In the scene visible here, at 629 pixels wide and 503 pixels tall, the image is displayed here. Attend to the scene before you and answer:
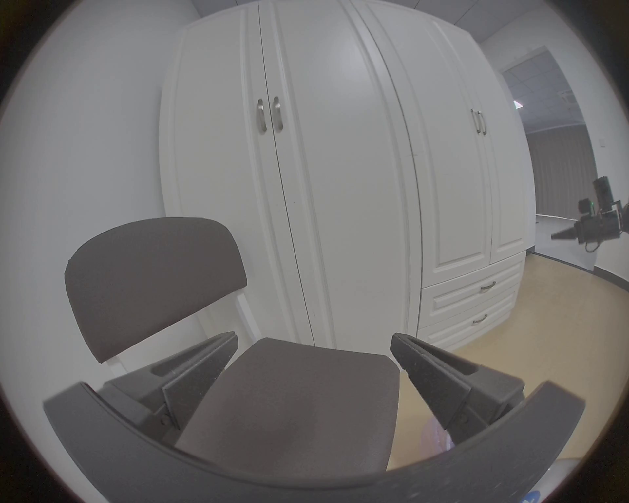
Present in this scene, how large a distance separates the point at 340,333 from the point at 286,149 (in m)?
0.596

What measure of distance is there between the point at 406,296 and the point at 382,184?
0.373 metres

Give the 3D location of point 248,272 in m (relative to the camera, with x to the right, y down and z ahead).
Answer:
(-0.196, 0.060, 0.485)

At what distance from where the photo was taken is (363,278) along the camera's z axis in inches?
19.90

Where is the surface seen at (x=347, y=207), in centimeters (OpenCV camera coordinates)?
(9.1, -12.4, 45.7)

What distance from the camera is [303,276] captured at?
1.624 feet

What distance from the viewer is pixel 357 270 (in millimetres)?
498

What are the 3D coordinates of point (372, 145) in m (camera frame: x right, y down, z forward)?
(0.166, -0.302, 0.422)

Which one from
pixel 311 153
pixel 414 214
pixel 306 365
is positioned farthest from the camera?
pixel 414 214

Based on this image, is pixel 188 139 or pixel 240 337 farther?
pixel 240 337

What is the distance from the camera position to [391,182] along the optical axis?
0.446 m

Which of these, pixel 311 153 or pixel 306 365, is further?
pixel 311 153

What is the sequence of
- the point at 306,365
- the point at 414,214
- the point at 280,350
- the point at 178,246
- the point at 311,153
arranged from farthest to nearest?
the point at 414,214, the point at 311,153, the point at 280,350, the point at 306,365, the point at 178,246

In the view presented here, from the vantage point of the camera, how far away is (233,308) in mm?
501

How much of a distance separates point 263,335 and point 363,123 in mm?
741

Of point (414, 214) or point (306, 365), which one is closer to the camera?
point (306, 365)

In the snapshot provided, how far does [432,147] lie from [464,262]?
0.433 m

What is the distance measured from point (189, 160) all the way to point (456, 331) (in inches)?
48.33

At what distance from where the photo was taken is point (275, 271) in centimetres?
48.8

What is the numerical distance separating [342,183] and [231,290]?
404 millimetres

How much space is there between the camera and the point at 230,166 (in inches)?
16.40

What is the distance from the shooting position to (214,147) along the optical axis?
400mm

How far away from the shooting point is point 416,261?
503 millimetres
